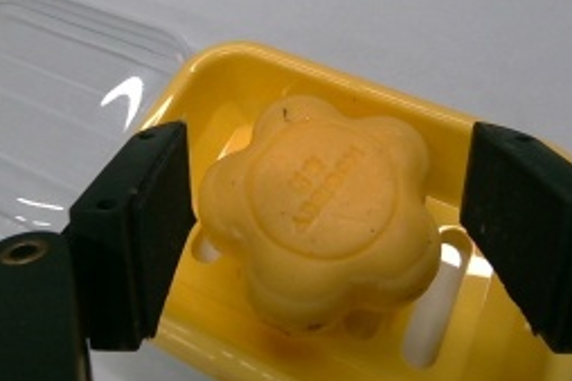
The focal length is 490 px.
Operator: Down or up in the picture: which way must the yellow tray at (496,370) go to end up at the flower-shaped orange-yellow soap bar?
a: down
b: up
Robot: b: up
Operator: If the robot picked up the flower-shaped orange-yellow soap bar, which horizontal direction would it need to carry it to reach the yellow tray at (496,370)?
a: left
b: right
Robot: b: right
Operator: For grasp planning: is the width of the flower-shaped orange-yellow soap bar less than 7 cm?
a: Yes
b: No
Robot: a: Yes
